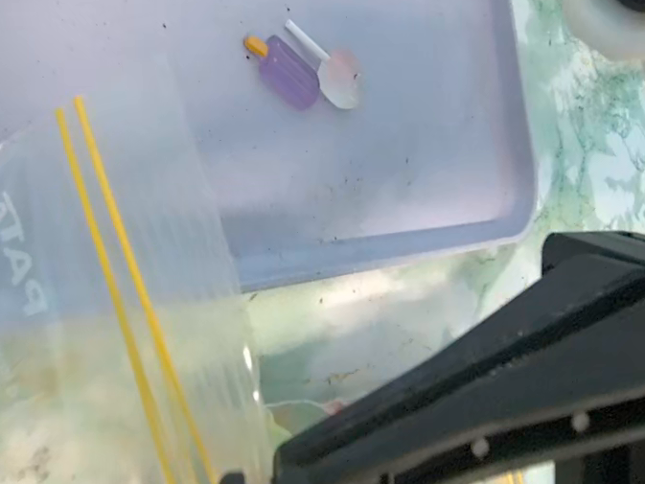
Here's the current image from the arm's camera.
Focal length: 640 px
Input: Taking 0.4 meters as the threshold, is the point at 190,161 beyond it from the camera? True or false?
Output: false
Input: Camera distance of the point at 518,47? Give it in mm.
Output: 348 millimeters, roughly.
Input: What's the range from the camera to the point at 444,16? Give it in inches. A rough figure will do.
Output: Around 12 inches.
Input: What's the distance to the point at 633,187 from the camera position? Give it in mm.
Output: Its depth is about 499 millimeters.
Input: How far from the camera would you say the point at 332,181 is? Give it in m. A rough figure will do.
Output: 0.24 meters.
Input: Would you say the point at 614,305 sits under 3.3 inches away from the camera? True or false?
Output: false
